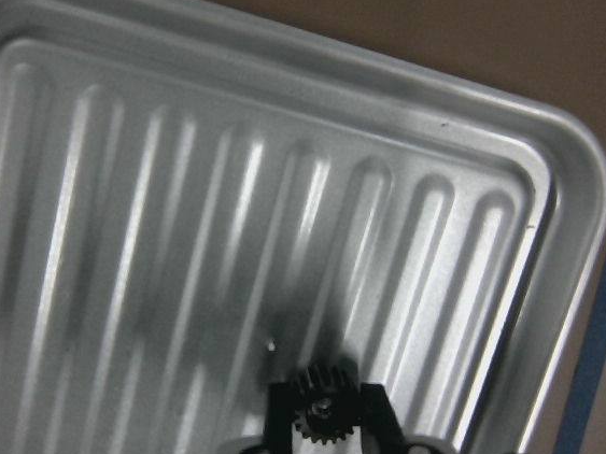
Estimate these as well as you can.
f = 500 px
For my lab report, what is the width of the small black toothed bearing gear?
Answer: 0.018 m
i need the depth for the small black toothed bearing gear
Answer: 0.147 m
